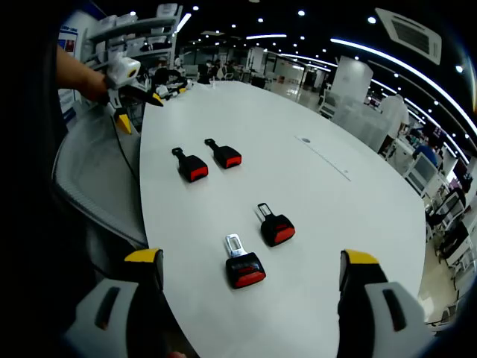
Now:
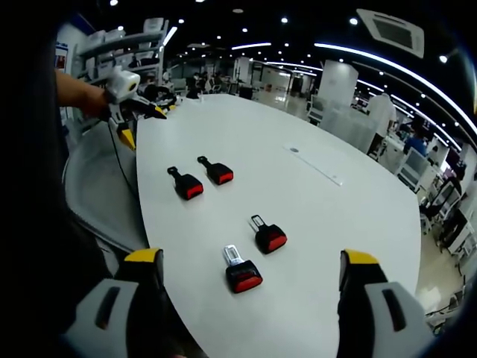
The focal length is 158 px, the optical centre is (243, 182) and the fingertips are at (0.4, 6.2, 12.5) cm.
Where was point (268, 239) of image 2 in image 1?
[275, 231]
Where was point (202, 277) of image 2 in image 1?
[200, 269]
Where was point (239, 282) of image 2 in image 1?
[239, 276]
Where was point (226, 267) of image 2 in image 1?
[226, 258]
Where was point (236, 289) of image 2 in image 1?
[236, 284]
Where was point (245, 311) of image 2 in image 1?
[245, 309]
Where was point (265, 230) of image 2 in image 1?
[272, 220]
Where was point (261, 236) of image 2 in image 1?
[267, 227]
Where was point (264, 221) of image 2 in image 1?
[272, 210]
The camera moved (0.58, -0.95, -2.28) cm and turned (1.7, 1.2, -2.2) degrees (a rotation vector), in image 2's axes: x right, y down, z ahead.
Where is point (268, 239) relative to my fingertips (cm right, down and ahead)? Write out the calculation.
Same point in image 1: (275, 231)
Lens distortion: small
Corrected for the turn = (275, 231) rotated by (-1.7, -1.2, 2.2) degrees = (270, 237)
Disparity in x = 270 - 268 = 2 px, too small to triangulate
Estimated depth ≈ 27.4 cm
Right of the camera ≈ 4.6 cm
Down from the camera ≈ 10.5 cm
From the fingertips = (right, down, depth) - fingertips = (4.6, 10.5, 27.4) - (0.4, 6.2, 12.5) = (4.2, 4.3, 14.9) cm
Would the fingertips close on that exact spot? no
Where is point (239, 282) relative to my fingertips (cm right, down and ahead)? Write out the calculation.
Same point in image 1: (239, 276)
Lens distortion: too large to triangulate
Estimated depth ≈ 20.7 cm
Right of the camera ≈ -0.7 cm
Down from the camera ≈ 15.3 cm
From the fingertips = (right, down, depth) - fingertips = (-0.7, 15.3, 20.7) - (0.4, 6.2, 12.5) = (-1.1, 9.1, 8.2) cm
Would the fingertips close on that exact spot? no
